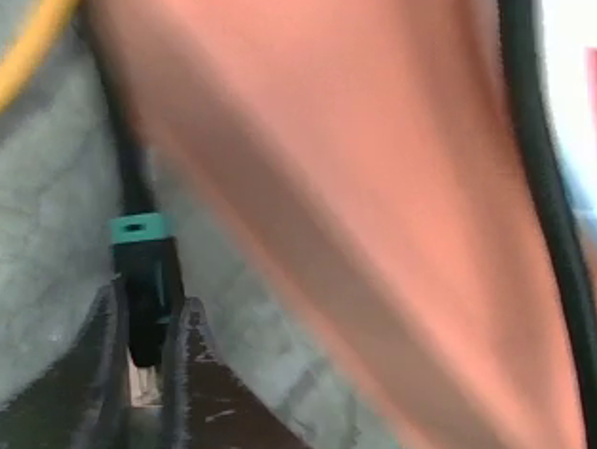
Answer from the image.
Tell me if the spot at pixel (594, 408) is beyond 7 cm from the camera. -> Yep
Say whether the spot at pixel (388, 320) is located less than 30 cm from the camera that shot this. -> Yep
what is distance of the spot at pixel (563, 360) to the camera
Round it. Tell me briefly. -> 18 cm or so.
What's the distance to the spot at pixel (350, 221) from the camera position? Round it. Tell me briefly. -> About 14 cm.
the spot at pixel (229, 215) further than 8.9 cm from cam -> Yep
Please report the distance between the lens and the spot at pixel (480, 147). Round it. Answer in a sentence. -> The camera is 18 cm from the spot at pixel (480, 147).
